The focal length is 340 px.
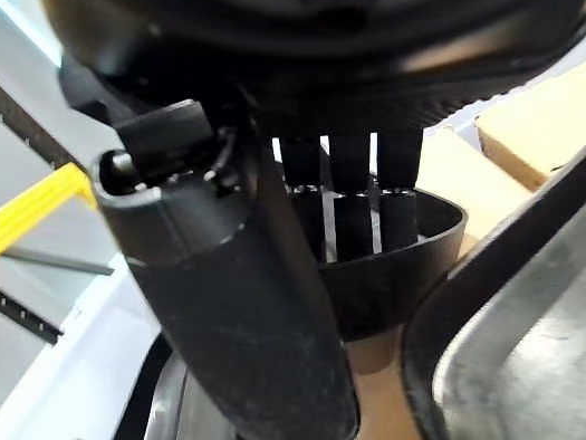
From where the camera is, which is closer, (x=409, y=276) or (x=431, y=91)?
(x=431, y=91)

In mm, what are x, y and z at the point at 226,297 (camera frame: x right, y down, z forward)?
(-13, 15, 65)

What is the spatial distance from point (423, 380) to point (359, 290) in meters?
0.036

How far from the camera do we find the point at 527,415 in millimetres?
91

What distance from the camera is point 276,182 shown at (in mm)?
66

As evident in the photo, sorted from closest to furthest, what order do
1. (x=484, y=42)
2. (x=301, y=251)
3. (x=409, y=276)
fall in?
(x=484, y=42), (x=301, y=251), (x=409, y=276)

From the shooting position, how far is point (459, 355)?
0.104m

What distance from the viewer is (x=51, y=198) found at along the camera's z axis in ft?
2.136

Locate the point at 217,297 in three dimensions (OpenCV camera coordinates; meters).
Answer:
(-0.014, 0.015, 0.065)

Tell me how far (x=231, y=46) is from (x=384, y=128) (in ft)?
0.121

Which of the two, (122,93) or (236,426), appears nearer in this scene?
(122,93)

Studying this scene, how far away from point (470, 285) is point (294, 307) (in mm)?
66

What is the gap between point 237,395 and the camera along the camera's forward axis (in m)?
0.078

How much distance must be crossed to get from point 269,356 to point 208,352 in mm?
13

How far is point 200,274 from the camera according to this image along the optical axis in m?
0.062

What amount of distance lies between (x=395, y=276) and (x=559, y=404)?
57mm

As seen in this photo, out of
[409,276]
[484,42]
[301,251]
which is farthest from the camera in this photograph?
[409,276]

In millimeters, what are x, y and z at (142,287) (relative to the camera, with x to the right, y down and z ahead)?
(-28, 12, 65)

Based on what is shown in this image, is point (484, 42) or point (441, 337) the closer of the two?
point (484, 42)

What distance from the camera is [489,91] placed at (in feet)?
0.199

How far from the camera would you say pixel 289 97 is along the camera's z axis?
60 millimetres

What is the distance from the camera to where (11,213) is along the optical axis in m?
0.577
